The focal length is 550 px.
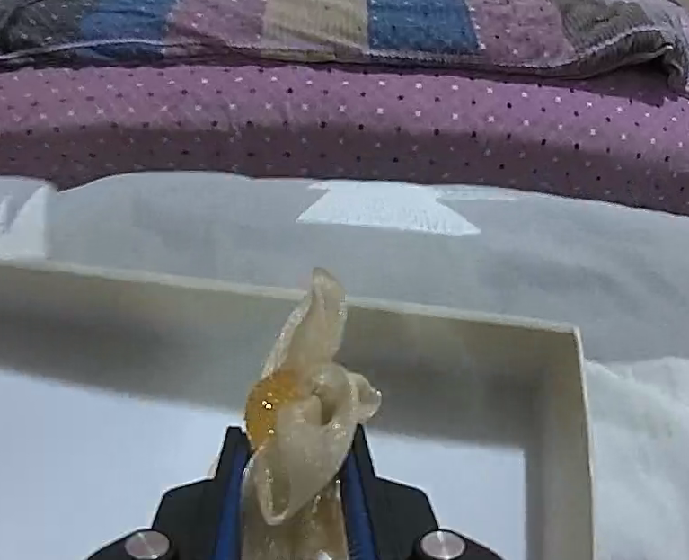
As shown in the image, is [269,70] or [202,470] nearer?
[202,470]

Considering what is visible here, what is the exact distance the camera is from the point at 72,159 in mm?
795

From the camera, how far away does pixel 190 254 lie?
20.3 cm

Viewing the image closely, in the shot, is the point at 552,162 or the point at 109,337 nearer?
the point at 109,337

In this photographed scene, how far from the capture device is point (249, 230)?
8.34 inches

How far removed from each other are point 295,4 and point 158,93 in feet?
0.863

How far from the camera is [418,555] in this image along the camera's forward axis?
73mm

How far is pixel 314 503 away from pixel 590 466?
73mm

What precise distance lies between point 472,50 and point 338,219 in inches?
25.65

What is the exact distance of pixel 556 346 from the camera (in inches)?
5.99

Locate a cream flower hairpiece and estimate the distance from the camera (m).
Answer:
[306,424], 0.105 m

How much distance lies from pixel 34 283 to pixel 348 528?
0.435ft

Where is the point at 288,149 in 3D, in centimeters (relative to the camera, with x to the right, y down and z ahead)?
(-7.8, -18.7, 77.7)

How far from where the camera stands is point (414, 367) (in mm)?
161

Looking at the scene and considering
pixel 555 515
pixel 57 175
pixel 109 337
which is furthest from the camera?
pixel 57 175

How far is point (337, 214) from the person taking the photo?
220mm

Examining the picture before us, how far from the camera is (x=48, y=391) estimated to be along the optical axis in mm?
166

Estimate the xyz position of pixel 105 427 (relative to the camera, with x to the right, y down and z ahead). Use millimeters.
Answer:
(-76, 47, 160)
